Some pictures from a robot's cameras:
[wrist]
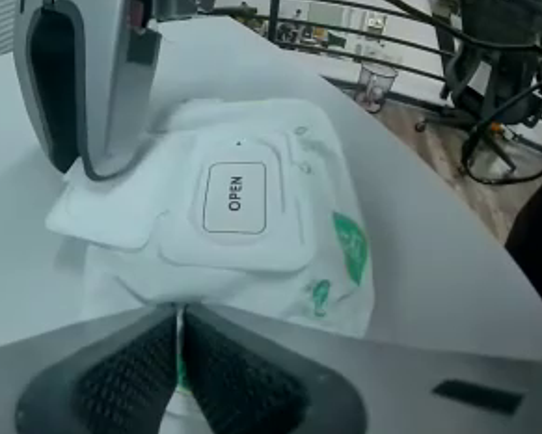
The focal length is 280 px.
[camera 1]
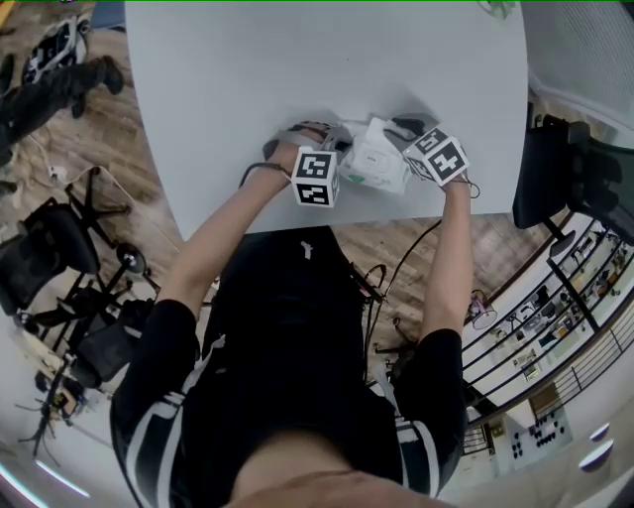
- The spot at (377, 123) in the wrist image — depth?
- 11.2 inches
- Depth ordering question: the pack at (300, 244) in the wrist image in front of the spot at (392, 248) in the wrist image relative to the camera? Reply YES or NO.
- YES
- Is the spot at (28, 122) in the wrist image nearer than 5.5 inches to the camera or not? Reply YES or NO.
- NO
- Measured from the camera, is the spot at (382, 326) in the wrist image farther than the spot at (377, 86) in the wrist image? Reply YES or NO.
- NO
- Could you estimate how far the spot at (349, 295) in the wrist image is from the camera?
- 5.6 inches
